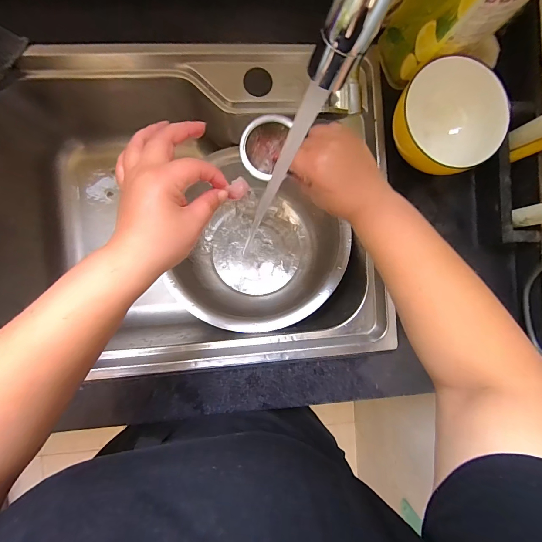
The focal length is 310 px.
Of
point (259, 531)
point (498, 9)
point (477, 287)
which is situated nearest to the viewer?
point (259, 531)

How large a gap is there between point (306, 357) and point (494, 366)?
0.756 feet

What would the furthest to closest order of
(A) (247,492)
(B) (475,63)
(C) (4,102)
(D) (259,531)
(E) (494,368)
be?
(C) (4,102)
(B) (475,63)
(E) (494,368)
(A) (247,492)
(D) (259,531)

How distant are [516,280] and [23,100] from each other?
0.763m

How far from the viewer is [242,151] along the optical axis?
365 millimetres

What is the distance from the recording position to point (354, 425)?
126.2cm

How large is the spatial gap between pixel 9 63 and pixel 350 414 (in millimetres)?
1345

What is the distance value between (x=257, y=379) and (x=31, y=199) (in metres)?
0.450

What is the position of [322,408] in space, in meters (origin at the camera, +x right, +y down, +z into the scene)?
(0.205, 0.549, 1.222)

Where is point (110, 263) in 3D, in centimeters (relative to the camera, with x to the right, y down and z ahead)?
(-12.1, -0.5, 23.6)

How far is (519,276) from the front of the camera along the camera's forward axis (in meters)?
0.454

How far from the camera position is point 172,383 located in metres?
0.412

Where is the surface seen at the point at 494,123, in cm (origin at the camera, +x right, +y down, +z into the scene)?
(27.5, -18.1, 38.5)

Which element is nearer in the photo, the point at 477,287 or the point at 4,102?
the point at 477,287

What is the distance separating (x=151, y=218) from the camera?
0.238 m

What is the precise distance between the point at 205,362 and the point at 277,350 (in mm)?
98

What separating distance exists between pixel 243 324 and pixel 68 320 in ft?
0.904

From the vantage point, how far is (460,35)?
0.342m

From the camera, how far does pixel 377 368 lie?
44.1 centimetres

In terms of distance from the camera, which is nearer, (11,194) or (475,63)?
(475,63)

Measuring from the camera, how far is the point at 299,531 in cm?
18.6

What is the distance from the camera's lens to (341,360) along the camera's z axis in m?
0.438

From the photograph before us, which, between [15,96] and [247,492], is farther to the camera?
[15,96]
